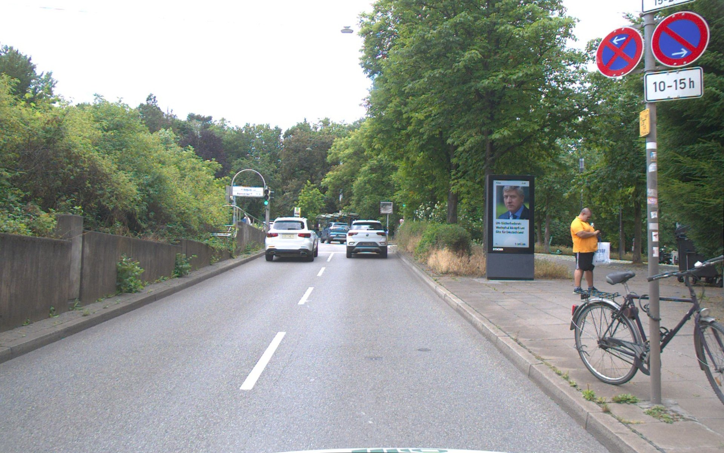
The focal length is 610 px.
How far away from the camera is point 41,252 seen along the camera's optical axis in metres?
8.38

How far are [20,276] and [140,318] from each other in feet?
7.83

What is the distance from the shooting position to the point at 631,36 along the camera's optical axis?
511 cm

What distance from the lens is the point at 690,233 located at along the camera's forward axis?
32.9 feet

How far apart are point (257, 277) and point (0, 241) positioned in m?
9.97

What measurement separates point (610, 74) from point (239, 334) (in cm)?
574

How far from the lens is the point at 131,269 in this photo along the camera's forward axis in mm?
11359

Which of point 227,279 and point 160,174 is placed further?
point 227,279

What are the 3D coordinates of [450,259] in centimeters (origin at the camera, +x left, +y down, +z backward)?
(-233, 99, -1710)

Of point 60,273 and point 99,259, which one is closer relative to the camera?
point 60,273

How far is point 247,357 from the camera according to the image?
23.4 ft

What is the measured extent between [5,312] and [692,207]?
9.29 meters

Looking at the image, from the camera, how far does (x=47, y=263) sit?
8544mm

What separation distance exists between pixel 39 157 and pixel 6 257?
316 centimetres

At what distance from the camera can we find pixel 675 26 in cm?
455

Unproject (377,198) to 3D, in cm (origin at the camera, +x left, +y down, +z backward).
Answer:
(-87, -210, -5536)

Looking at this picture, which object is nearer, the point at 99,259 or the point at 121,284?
the point at 99,259

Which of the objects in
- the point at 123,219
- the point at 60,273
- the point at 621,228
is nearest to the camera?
the point at 60,273

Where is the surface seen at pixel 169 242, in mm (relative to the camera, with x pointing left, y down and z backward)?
(4810, 455, -14744)

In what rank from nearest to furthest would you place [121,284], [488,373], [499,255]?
[488,373], [121,284], [499,255]

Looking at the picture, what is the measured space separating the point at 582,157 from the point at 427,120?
17301 mm

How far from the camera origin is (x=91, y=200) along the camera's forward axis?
12.1 metres

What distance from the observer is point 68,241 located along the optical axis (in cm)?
935
